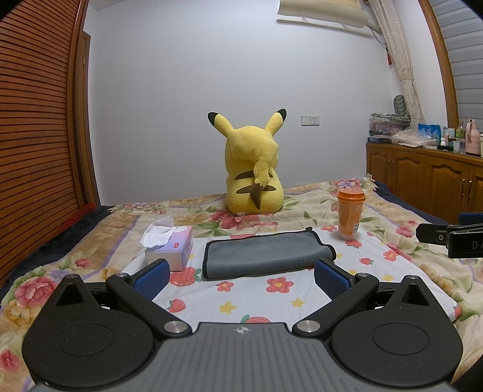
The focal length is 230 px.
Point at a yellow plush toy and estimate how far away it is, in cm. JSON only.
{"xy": [254, 187], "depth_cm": 83.6}
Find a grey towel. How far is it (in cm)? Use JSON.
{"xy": [228, 259], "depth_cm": 51.3}
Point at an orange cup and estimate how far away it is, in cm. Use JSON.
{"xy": [351, 199], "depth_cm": 55.0}
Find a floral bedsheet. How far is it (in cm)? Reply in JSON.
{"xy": [111, 245], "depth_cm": 63.5}
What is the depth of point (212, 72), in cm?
162.1
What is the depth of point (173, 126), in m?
1.72
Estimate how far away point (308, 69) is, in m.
1.67
